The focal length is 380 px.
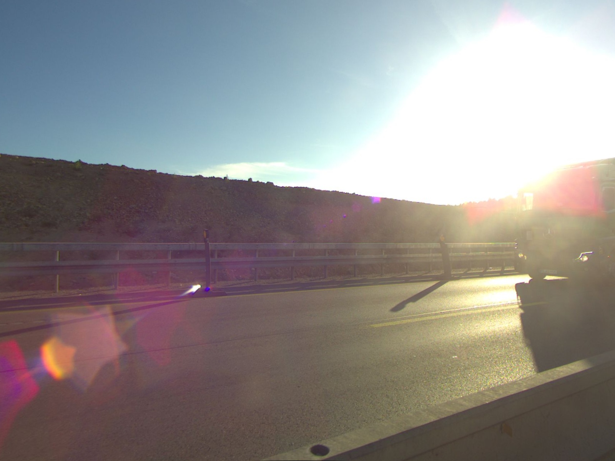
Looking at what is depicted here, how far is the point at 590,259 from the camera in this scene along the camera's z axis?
11784 millimetres

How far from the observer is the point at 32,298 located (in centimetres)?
757

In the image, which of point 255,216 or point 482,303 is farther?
point 255,216

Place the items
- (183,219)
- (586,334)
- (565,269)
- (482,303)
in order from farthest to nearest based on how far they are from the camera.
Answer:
(183,219) → (565,269) → (482,303) → (586,334)

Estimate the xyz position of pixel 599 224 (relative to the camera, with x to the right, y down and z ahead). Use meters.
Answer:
(8.86, -0.18, 11.64)

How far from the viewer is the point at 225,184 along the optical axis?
68.7 ft

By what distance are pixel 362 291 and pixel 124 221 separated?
33.9 feet

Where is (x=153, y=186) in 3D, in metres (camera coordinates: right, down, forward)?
(-7.55, -2.07, 18.50)

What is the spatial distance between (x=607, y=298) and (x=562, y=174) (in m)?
5.33

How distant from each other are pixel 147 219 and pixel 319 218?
9.61 m

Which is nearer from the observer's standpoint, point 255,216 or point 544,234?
point 544,234

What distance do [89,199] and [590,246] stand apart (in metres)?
18.6

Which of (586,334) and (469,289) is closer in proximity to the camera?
(586,334)

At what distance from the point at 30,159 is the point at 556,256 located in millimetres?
21514

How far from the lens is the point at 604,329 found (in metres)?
6.05

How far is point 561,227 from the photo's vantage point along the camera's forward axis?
12.5 metres

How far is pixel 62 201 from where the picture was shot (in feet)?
50.0

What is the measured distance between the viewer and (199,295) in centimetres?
828

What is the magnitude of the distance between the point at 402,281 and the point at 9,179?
15.8m

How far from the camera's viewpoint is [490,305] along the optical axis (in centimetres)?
777

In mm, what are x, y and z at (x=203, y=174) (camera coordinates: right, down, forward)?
(-6037, -3138, 21813)

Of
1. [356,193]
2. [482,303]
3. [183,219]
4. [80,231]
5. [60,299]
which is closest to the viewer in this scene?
[60,299]

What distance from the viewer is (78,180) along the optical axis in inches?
659
